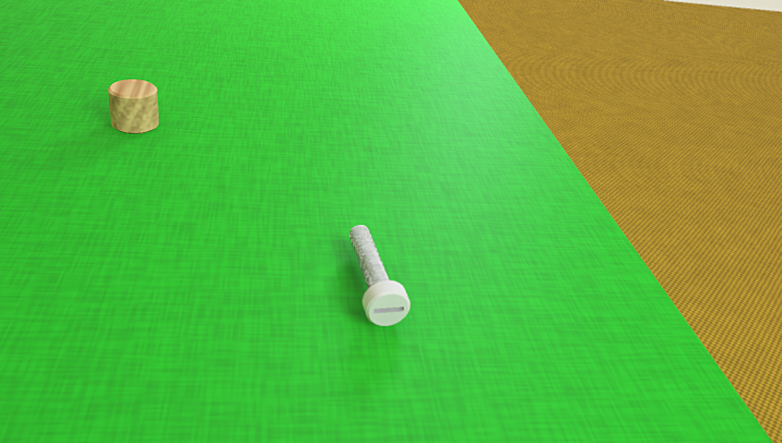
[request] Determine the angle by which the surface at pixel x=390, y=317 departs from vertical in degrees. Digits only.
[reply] 2
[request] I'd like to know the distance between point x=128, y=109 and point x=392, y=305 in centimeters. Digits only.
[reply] 21.6
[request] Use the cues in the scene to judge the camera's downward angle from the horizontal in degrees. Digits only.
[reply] 32
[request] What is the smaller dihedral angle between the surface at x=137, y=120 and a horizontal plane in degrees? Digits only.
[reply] 90
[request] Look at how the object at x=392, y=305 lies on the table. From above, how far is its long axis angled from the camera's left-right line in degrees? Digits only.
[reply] 75
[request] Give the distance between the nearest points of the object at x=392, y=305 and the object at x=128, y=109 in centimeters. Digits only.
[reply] 16.1
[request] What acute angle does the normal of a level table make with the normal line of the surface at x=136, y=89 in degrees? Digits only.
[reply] 0
